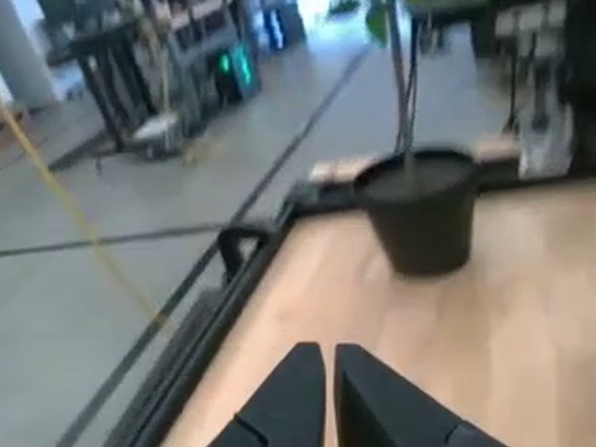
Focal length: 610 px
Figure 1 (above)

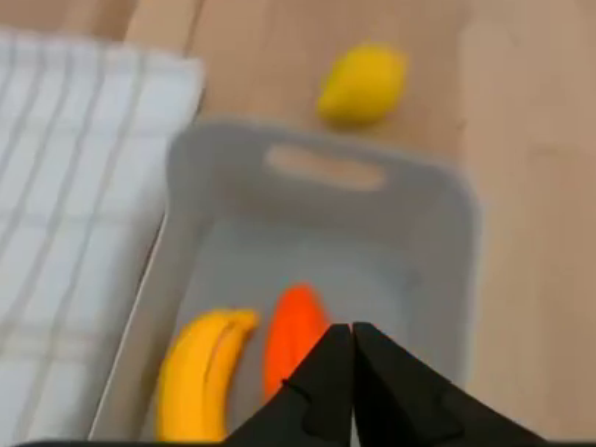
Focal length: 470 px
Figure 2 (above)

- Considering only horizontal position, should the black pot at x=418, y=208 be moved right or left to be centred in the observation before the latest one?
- Left.
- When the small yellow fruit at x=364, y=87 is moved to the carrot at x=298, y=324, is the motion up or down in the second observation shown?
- Down.
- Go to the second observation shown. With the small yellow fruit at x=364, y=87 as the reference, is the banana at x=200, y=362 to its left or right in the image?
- Left.
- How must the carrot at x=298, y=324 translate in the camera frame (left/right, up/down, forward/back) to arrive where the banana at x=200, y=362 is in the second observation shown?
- Left 4.7 cm, down 1.8 cm, back 0.8 cm.
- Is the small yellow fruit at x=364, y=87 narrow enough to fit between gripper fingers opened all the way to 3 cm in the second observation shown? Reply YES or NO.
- NO.
